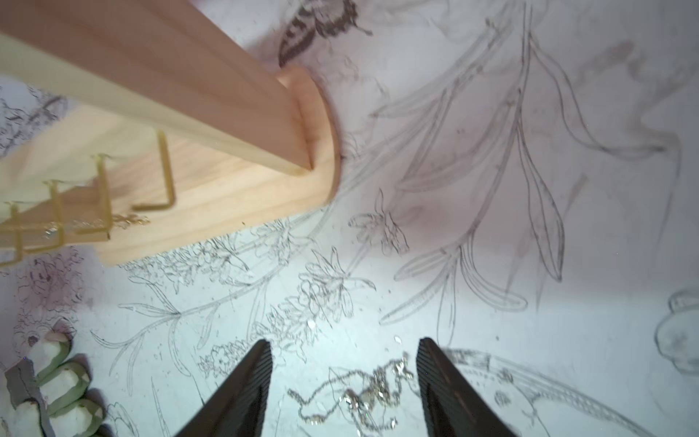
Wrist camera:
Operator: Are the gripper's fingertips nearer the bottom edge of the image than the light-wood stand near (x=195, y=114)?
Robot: yes
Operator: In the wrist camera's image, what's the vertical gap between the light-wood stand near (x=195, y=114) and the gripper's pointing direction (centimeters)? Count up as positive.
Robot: +7.9
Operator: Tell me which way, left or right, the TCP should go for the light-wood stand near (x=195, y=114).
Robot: left
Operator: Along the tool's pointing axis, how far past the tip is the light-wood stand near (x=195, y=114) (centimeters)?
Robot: 2.0
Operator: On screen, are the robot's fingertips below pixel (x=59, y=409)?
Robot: no
